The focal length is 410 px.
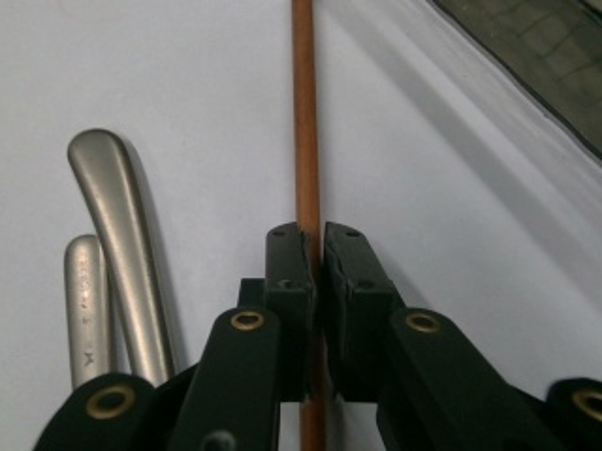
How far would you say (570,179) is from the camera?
12.0cm

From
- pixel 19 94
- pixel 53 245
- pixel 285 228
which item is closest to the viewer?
pixel 285 228

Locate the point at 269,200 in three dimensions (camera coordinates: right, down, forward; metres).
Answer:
(-0.009, -0.008, 0.121)

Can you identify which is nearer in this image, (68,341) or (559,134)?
(68,341)

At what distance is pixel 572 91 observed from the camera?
0.118 meters

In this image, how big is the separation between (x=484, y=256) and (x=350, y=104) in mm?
61

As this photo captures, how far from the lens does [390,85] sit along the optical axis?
13.4 centimetres

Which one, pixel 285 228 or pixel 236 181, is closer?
pixel 285 228

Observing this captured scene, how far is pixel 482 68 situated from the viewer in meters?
0.136

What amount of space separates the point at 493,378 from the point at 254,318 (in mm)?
37

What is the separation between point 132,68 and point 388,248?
0.107 m

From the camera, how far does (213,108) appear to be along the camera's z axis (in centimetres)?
13.3

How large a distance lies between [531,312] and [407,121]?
64 millimetres

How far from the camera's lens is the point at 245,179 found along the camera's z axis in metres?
0.124

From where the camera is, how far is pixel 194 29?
0.145 metres

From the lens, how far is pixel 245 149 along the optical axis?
127 millimetres

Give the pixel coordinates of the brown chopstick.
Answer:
(305, 113)

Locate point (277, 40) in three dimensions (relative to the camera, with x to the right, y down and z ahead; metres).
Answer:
(-0.008, -0.065, 0.142)
